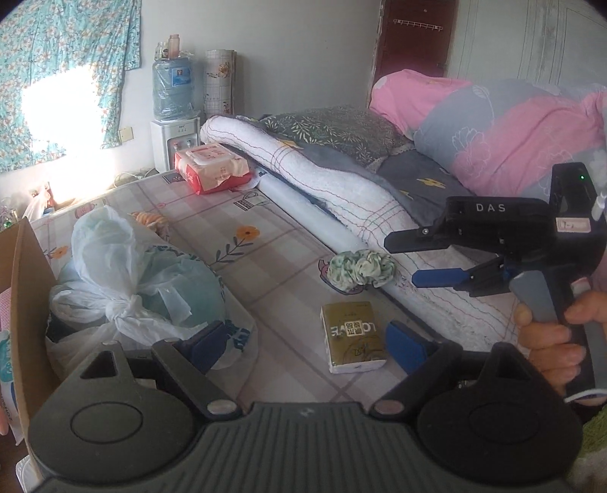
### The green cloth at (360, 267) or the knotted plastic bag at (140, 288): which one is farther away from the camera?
The green cloth

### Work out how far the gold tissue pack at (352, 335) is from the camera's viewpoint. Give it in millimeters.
269 millimeters

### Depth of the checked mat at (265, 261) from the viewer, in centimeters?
37.5 centimeters

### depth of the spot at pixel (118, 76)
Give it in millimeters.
1141 millimeters

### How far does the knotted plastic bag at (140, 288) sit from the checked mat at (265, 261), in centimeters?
19.2 centimeters

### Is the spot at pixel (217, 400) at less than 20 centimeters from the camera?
Yes

